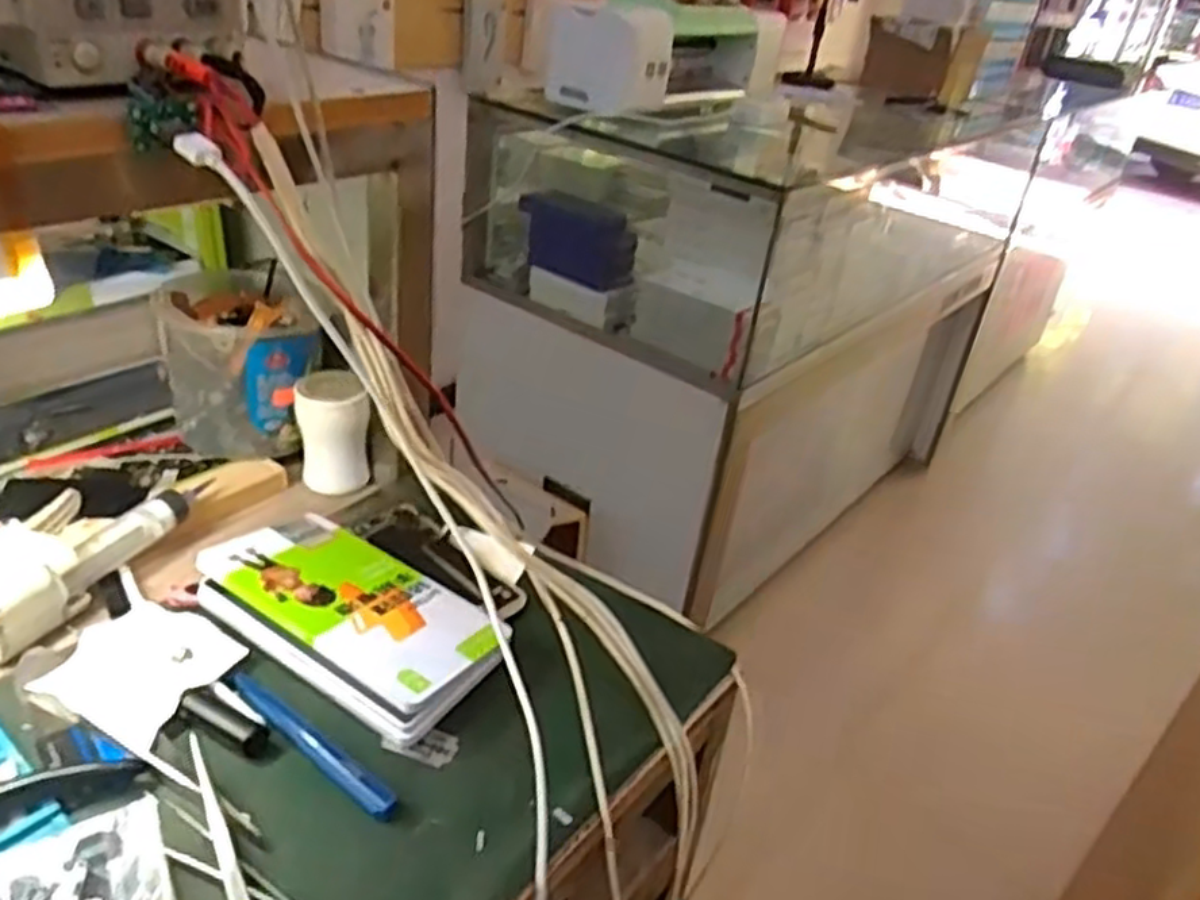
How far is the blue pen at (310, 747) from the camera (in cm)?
47.8
